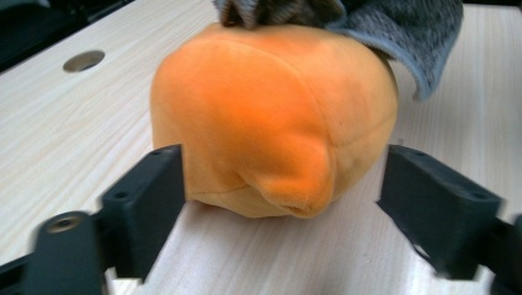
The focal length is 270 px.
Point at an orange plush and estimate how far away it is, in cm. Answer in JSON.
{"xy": [275, 97], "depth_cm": 10.8}
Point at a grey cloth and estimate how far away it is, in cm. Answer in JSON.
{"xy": [408, 27], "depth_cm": 13.4}
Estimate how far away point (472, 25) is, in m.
0.283
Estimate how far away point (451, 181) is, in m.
0.070
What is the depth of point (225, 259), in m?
0.151
